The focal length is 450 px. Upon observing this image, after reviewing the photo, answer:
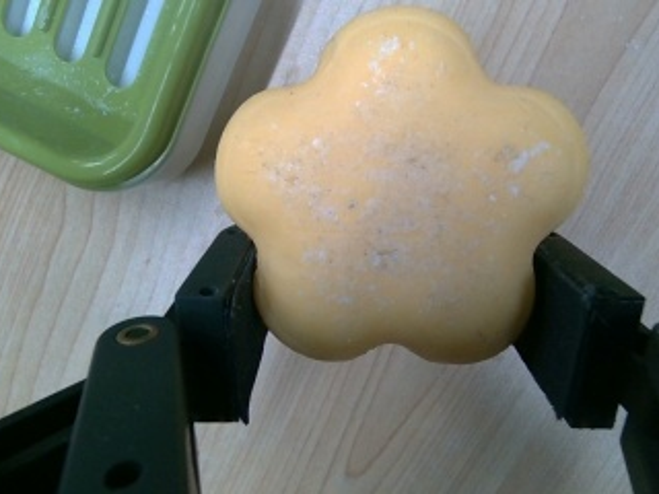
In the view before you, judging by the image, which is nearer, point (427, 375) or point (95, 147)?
point (95, 147)

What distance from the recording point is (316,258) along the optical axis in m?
0.075

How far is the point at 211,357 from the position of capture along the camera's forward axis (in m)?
0.072

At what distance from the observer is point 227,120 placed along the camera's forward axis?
0.138 meters

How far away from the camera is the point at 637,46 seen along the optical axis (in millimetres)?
122

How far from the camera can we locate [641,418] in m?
0.066

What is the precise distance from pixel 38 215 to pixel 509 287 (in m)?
0.152

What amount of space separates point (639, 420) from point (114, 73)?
0.137 meters

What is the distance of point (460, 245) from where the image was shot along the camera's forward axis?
0.238 ft

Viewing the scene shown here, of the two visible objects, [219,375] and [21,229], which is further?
[21,229]

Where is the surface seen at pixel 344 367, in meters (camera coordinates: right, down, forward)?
(0.005, 0.041, 0.150)

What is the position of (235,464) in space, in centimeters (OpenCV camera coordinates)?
(-3.4, 7.9, 16.2)

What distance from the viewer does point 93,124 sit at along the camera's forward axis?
0.116m

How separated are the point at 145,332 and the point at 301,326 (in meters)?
0.025

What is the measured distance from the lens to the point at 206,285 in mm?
73

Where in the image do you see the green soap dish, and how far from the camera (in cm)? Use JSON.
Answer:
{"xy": [58, 114], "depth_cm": 11.9}

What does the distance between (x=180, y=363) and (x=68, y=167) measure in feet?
0.222

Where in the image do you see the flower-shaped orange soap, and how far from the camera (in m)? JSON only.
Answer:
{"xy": [402, 190], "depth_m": 0.071}

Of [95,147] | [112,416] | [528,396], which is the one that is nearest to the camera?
[112,416]
